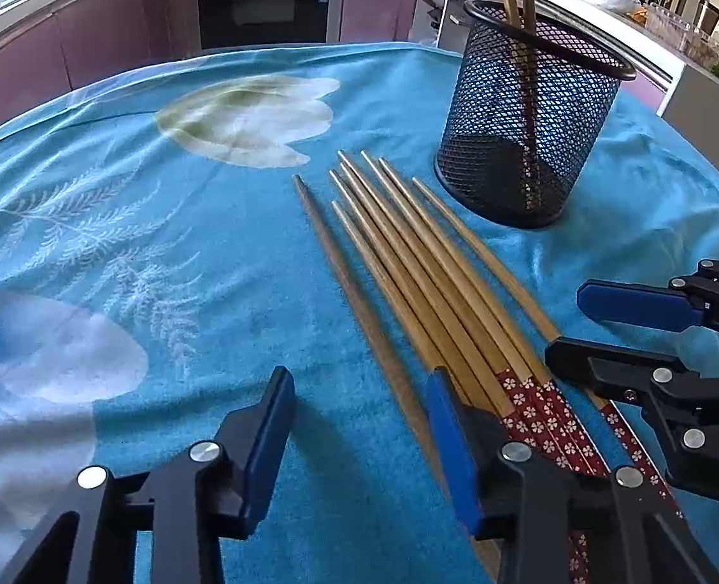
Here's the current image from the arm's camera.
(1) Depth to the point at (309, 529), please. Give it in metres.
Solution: 0.102 m
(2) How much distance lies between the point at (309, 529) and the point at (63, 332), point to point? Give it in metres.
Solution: 0.123 m
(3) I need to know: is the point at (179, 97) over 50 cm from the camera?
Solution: no
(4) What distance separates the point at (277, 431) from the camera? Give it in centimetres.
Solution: 9.7 cm
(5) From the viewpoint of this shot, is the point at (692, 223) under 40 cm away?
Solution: yes
